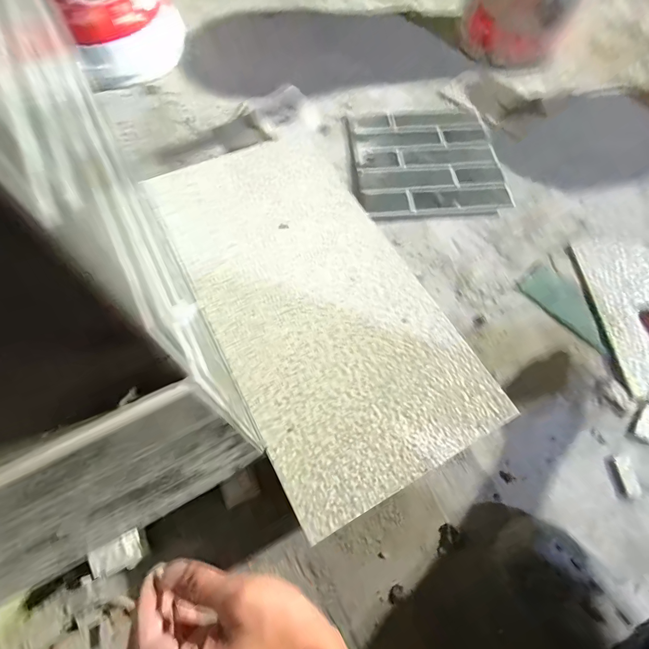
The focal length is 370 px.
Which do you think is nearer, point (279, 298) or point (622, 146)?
point (279, 298)

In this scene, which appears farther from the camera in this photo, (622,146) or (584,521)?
(622,146)

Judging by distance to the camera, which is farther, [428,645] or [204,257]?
[204,257]

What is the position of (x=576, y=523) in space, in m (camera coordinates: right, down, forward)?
(0.340, 0.268, 0.500)

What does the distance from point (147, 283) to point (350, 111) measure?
62.0 cm

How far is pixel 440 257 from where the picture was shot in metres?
0.682

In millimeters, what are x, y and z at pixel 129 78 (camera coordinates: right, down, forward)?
(-455, -574, 865)

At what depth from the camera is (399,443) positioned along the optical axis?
445 millimetres

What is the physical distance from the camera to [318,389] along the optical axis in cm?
46.9

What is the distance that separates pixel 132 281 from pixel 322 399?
0.311 meters

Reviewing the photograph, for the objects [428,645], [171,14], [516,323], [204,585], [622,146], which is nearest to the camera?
[204,585]

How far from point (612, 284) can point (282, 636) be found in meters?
0.720

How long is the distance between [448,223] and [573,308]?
0.261 meters

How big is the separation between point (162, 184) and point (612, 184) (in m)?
0.883

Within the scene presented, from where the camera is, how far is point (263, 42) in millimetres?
1039

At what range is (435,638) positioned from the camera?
0.436m

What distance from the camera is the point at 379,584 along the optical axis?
466 millimetres

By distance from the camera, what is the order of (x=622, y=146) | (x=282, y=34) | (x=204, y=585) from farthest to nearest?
(x=282, y=34) → (x=622, y=146) → (x=204, y=585)

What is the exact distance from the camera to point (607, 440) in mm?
545

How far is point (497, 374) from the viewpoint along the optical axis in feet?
1.913

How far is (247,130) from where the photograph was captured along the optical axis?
0.812m

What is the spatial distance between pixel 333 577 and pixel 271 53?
4.120 ft

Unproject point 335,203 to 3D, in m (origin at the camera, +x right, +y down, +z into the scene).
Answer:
(0.019, -0.199, 0.613)
